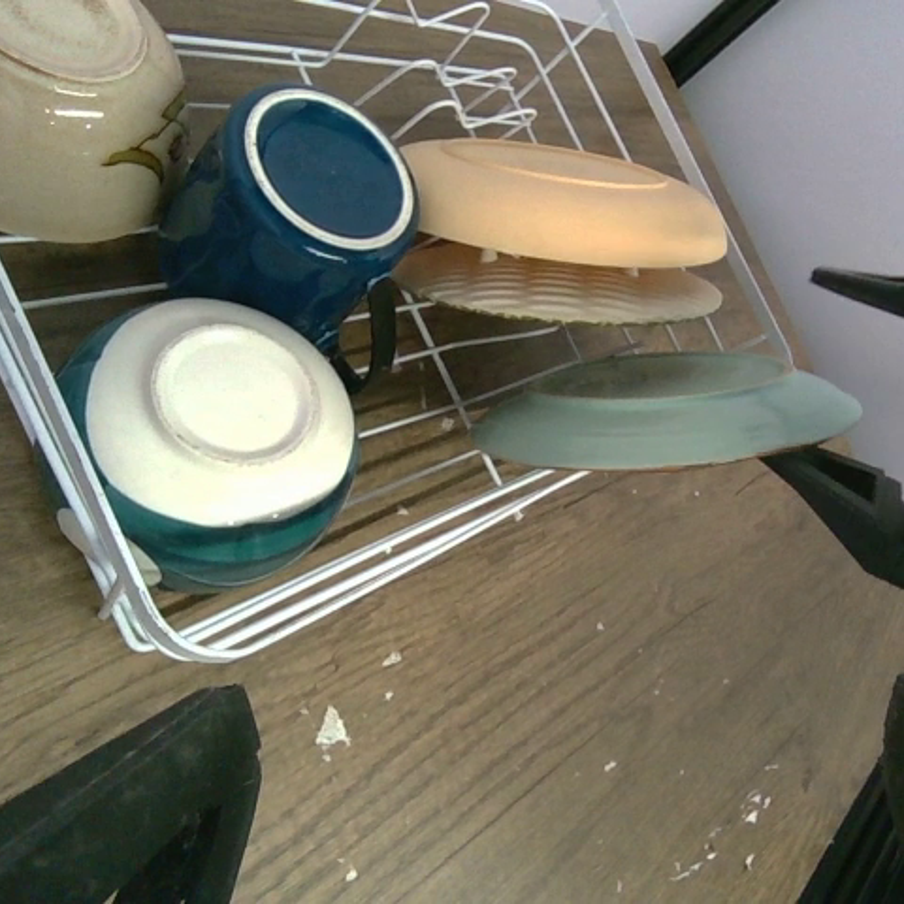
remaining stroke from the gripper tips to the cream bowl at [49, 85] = 8.5in.
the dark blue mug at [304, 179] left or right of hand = Left.
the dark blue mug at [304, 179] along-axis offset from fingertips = 9.0in.
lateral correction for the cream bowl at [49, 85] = Left.
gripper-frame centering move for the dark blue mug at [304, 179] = Left by 4.0in, then up by 2.0in.
